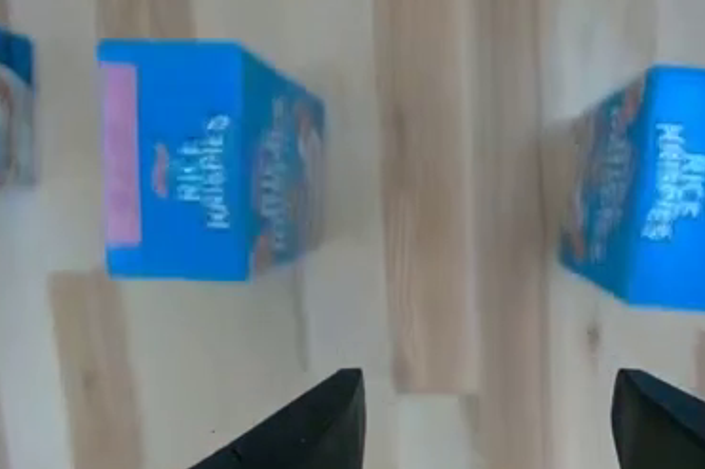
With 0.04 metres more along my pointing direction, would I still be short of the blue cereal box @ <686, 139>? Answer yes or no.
yes
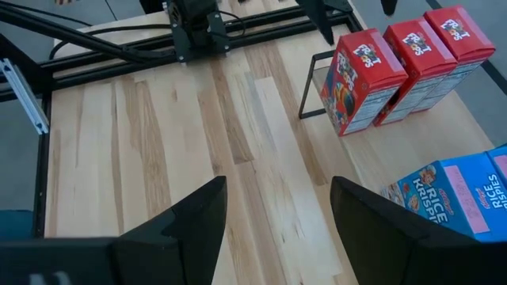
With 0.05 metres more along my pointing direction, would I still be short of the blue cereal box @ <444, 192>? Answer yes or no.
yes
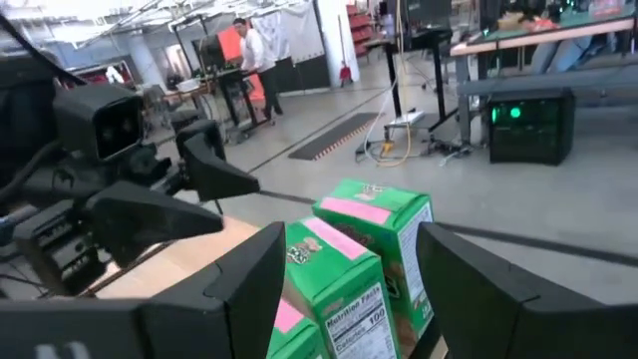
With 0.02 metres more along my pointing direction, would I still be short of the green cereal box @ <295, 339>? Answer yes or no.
no
